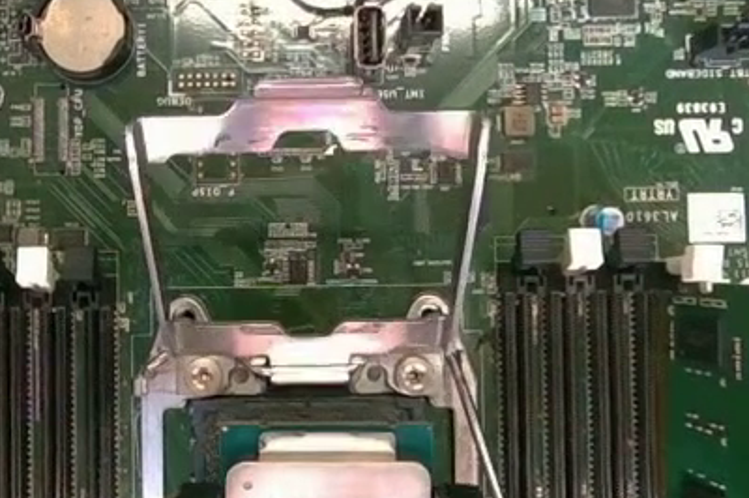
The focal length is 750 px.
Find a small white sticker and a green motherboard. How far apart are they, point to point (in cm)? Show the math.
Small white sticker: pixel (712, 214), depth ≈ 16.9 cm
Green motherboard: pixel (675, 79), depth ≈ 17.0 cm
Offset in the image plane ≈ 3.2 cm
Depth offset = 17.0 − 16.9 = 0.1 cm
Straight-line distance = √(offset in the image plane² + depth offset²) = √(3.2² + 0.1²) = 3.2 cm
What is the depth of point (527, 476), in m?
0.165
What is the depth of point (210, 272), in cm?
17.1
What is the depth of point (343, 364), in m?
0.165
